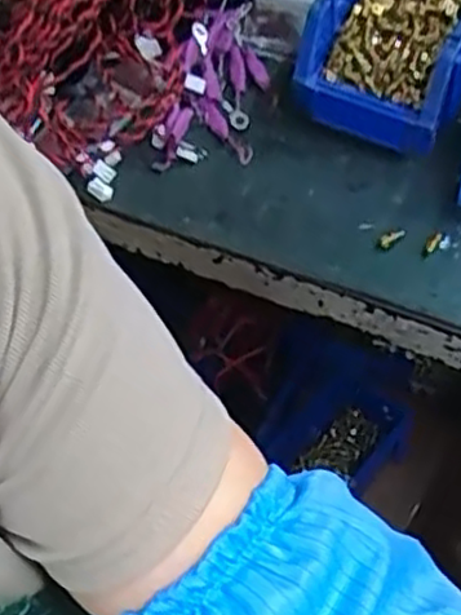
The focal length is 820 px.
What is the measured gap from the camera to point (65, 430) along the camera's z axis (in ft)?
0.738

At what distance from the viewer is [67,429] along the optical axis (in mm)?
225

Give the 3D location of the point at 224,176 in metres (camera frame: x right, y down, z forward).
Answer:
(-0.002, -0.084, 0.577)

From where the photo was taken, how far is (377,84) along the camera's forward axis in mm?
557

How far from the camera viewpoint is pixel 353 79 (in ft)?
1.847

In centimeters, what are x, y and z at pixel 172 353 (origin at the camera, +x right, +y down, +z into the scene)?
(-1.7, 1.5, 25.8)

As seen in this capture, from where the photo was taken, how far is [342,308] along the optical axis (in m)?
0.522

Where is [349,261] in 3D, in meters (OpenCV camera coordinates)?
(0.075, -0.028, 0.525)

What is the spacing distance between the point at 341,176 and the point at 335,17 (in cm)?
9.6

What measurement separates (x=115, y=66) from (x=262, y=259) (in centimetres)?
19.7

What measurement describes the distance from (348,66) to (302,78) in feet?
0.101

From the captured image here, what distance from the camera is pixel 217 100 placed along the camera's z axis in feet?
2.016

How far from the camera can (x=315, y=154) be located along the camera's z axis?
0.584 m

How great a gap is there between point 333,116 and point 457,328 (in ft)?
0.588

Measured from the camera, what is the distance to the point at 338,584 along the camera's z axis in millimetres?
239

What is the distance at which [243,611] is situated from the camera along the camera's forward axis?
223 mm
